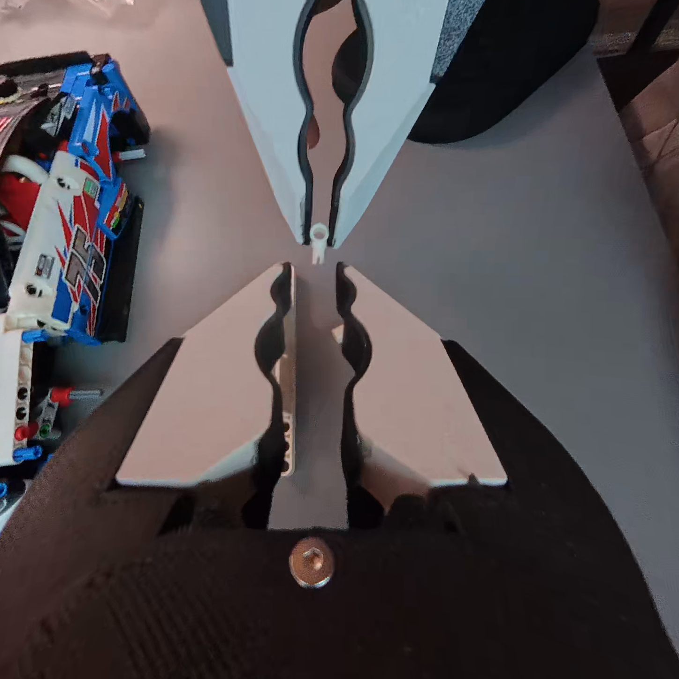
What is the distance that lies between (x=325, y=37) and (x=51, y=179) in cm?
23.1

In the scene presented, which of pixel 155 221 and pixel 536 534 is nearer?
pixel 536 534

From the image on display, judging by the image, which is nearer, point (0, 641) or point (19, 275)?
point (0, 641)

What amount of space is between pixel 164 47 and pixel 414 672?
40.6 cm

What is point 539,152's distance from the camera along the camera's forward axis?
0.739ft

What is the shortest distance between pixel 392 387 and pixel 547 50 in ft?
0.90

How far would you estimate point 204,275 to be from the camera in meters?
0.21

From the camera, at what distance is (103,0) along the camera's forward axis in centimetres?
29.0

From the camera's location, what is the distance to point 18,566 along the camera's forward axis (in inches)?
2.10

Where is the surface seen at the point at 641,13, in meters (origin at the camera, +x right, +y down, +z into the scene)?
(0.986, -1.075, 1.204)

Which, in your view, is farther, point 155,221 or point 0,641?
point 155,221

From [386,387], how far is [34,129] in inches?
8.66

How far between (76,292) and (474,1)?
0.20 m

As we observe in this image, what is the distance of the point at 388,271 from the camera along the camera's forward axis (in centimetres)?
20.4

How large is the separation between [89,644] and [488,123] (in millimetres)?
279

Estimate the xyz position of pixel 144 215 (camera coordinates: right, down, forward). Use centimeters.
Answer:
(-12.5, -8.1, 22.7)

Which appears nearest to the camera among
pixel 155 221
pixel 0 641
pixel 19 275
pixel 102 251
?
pixel 0 641

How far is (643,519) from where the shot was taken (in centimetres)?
16.0

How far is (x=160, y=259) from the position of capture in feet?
0.70

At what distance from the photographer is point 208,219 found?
223 mm

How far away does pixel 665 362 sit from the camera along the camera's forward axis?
0.18 metres

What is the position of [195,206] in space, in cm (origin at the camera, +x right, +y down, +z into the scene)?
(-9.2, -8.6, 22.7)

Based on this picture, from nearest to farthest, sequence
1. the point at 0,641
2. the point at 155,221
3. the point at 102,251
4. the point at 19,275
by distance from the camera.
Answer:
the point at 0,641 < the point at 19,275 < the point at 102,251 < the point at 155,221
